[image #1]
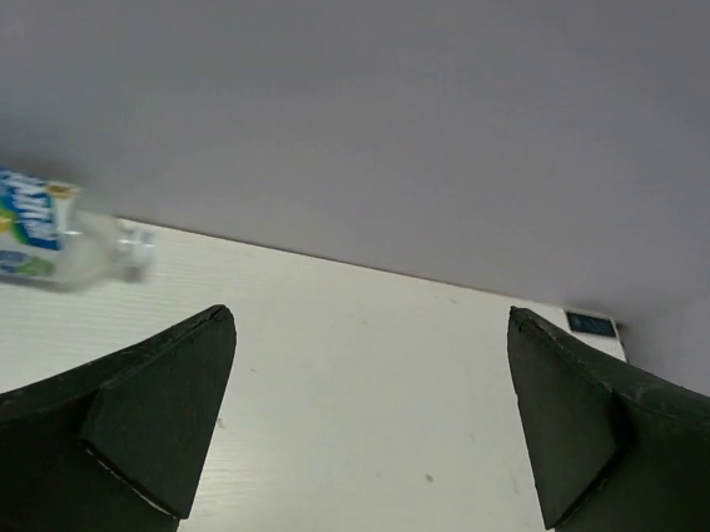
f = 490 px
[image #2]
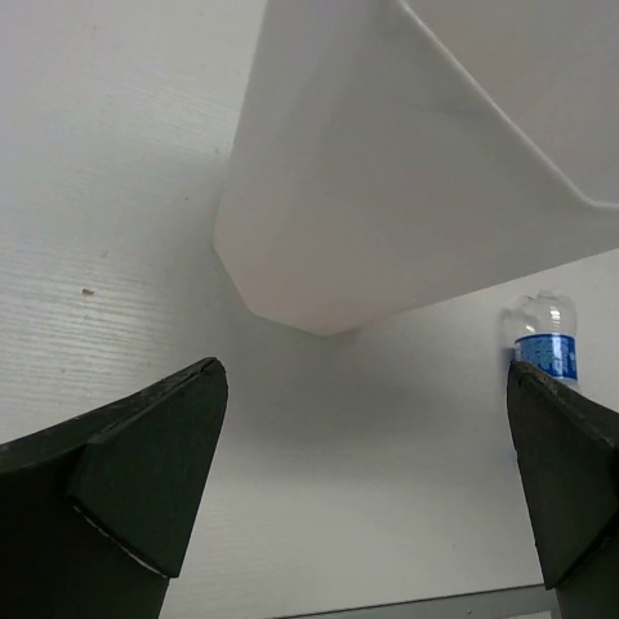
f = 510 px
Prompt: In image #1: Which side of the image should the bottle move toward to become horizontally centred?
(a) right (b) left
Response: (a)

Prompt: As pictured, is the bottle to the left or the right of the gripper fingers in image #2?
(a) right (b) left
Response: (a)

